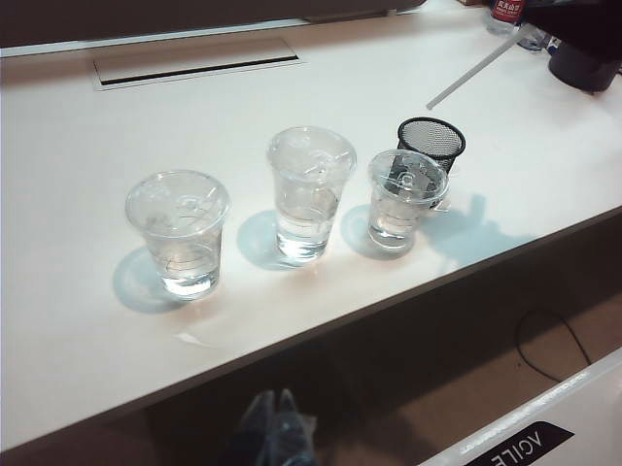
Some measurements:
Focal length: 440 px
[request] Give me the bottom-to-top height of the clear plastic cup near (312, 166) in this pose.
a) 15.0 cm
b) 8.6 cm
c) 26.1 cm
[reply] a
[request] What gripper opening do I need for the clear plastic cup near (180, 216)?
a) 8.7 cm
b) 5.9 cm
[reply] a
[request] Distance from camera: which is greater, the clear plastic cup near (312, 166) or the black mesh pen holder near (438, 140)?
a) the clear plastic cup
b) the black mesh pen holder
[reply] b
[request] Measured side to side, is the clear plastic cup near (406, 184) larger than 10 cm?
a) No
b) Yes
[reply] a
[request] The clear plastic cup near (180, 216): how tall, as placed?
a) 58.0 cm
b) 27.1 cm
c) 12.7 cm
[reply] c
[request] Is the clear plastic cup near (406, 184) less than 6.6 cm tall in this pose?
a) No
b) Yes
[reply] a
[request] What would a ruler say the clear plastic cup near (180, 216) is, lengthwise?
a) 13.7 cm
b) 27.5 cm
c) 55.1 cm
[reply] a
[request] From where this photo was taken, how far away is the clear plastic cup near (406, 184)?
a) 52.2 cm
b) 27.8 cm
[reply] a
